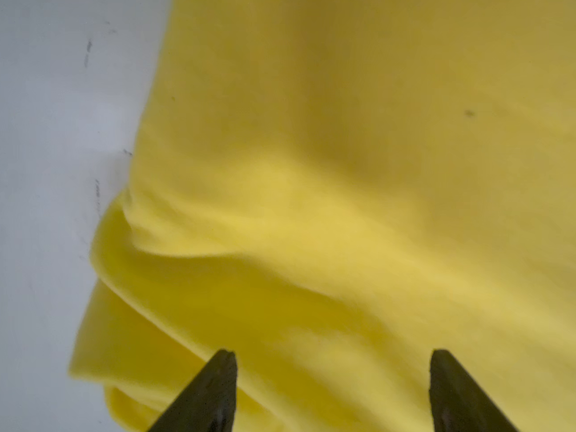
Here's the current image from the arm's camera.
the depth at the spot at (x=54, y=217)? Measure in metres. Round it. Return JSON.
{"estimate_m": 0.19}
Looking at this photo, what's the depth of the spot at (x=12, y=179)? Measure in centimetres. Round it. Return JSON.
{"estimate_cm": 18}
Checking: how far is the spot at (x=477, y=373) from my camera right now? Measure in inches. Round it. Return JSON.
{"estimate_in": 5}
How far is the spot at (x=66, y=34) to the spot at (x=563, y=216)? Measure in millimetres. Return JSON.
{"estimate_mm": 226}
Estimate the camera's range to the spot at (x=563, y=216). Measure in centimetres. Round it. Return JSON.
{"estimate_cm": 10}
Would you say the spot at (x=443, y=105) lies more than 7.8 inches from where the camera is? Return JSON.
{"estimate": false}
